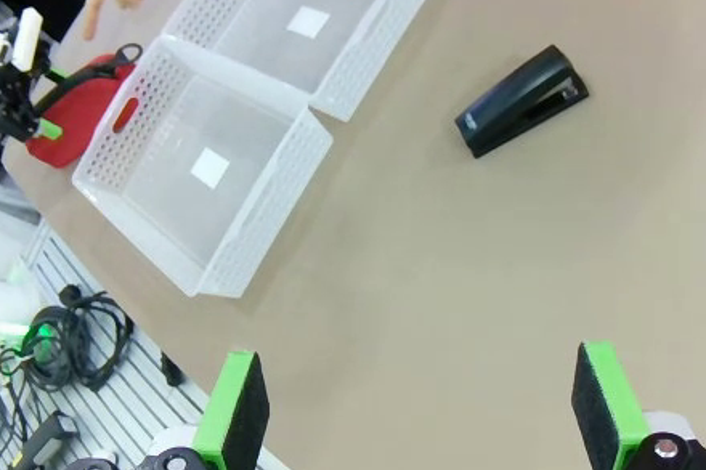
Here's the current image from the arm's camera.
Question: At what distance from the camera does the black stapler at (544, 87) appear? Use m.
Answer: Close to 0.474 metres.

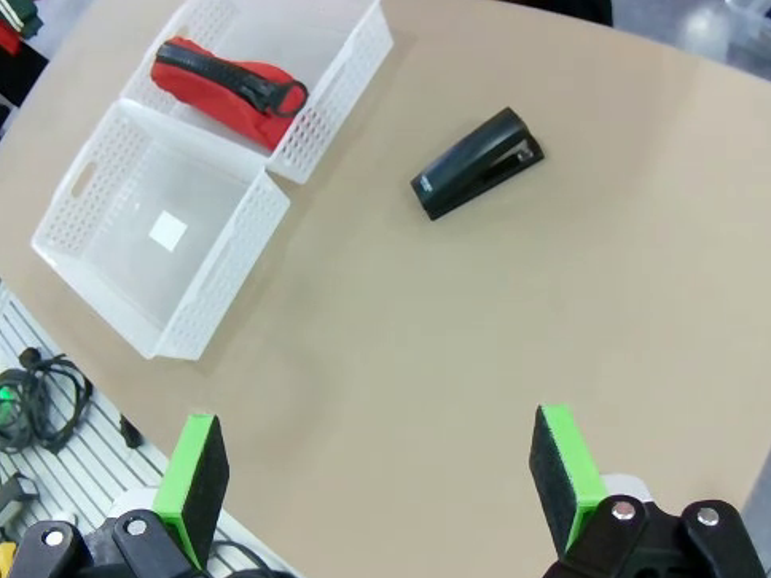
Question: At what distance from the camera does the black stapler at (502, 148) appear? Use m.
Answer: Close to 0.472 metres.

